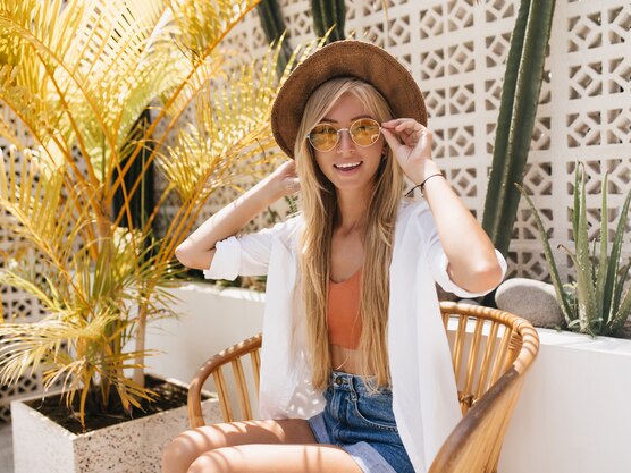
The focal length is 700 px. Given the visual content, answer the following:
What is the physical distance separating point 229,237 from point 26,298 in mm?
2546

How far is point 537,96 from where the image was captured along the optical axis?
246cm

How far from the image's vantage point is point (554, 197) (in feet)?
8.54

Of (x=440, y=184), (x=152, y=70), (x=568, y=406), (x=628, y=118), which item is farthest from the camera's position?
(x=152, y=70)

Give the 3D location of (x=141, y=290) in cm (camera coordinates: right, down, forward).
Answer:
(-67, 21, 267)

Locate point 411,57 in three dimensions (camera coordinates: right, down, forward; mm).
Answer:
(417, -780, 3031)

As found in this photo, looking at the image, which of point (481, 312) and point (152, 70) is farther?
point (152, 70)

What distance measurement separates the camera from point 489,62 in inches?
111

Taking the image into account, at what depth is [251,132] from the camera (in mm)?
2676

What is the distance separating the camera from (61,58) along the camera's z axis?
2.32m

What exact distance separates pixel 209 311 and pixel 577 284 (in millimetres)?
1708

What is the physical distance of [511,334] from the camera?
6.30ft

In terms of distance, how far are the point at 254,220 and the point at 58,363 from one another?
1529 mm

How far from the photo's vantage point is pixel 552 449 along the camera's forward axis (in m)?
1.93

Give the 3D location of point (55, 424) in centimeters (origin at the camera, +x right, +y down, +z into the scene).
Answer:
(-96, 70, 257)

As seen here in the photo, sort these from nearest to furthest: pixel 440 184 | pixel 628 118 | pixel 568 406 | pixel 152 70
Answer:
pixel 440 184 < pixel 568 406 < pixel 628 118 < pixel 152 70

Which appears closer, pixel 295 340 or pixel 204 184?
pixel 295 340

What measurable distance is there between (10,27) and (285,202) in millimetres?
1693

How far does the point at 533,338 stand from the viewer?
67.7 inches

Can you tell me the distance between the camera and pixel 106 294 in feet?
8.55

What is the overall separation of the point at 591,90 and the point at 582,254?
2.31ft

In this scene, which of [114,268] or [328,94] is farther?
[114,268]

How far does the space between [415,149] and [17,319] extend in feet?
10.4
